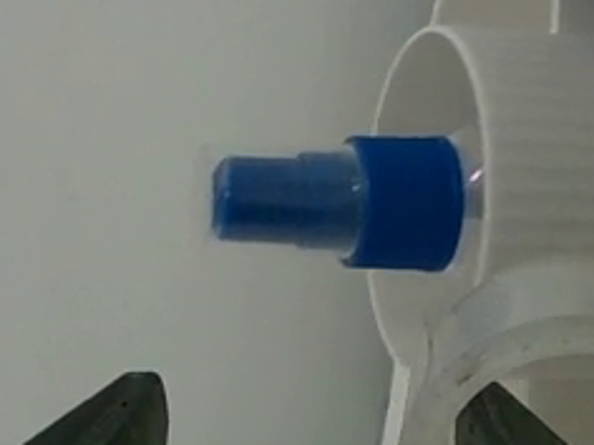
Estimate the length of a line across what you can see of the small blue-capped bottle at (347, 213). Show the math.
True size ≈ 1.9 cm
Endpoints: (347, 142), (347, 265)
Size in pixels = 265 - 142 = 123 px
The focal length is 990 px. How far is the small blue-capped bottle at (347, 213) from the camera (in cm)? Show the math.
Distance = focal length × true size / size in pixels = 990 × 1.9 / 123 = 15.3 cm
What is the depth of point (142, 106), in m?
0.541
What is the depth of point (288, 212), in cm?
14.6
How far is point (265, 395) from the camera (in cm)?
63.0
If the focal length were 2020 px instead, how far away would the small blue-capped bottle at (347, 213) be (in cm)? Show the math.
Distance = focal length × true size / size in pixels = 2020 × 1.9 / 123 = 31.2 cm
